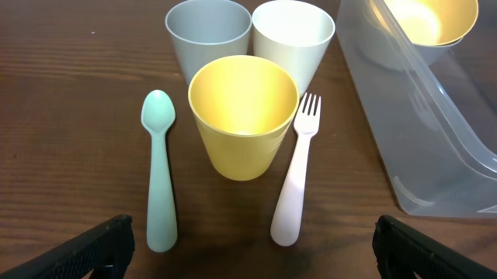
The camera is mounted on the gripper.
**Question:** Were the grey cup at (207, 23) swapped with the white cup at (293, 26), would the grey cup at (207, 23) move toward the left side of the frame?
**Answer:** no

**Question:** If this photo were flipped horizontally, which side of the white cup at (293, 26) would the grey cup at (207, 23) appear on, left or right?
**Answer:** right

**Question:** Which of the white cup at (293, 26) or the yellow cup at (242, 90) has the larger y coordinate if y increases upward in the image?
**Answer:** the white cup

